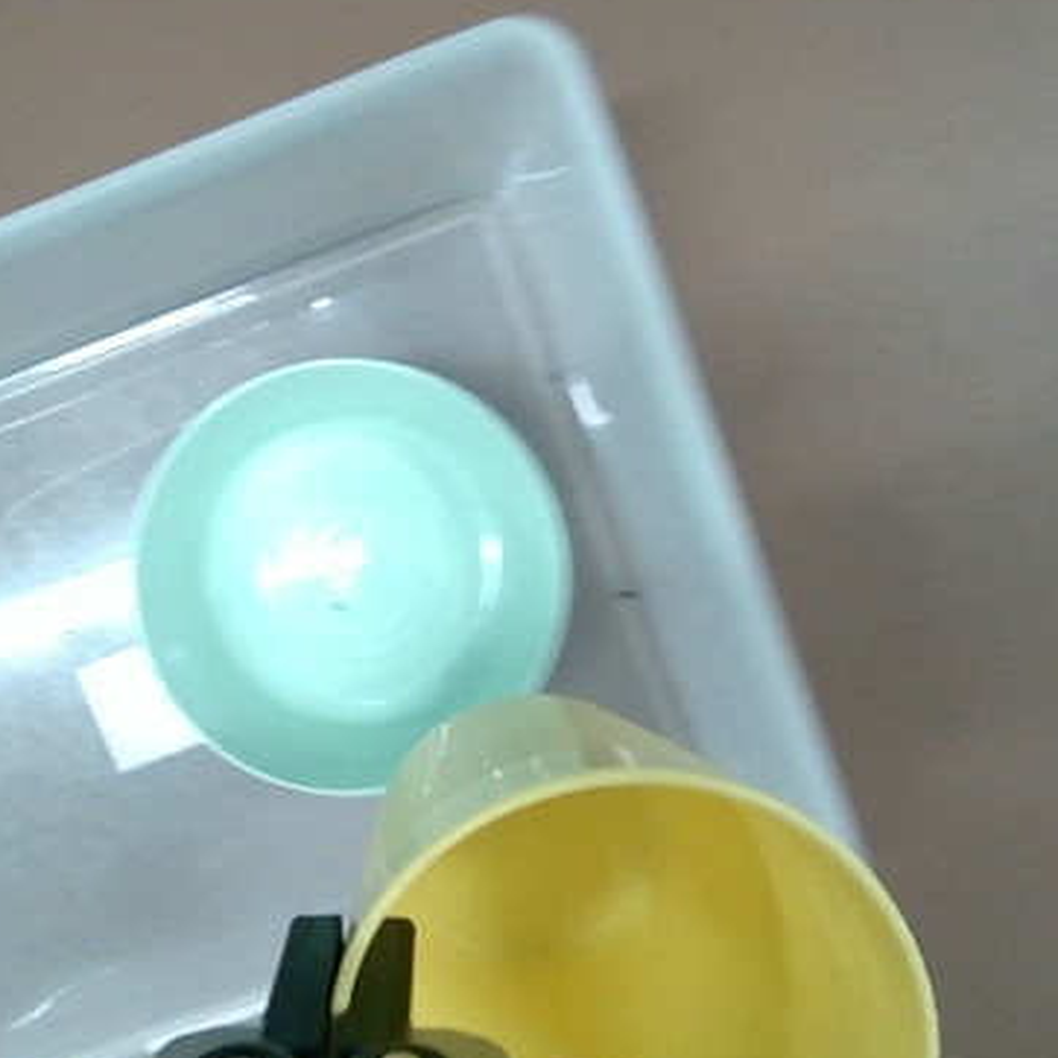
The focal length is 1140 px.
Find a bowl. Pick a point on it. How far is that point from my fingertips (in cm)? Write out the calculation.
Where the fingertips would meet: at (347, 1028), depth ≈ 16.4 cm
Bowl: at (352, 577), depth ≈ 35.4 cm
Ahead = object depth − fingertip depth = 35.4 − 16.4 = 19.0 cm
Right of the fingertips ≈ -1.0 cm
Down from the fingertips ≈ -6.9 cm
Total distance = √(ahead² + right² + down²) = √(19.0² + (-1.0)² + (-6.9)²) = 20.2 cm
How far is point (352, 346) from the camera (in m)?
0.348
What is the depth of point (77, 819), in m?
0.361
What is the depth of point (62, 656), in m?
0.357
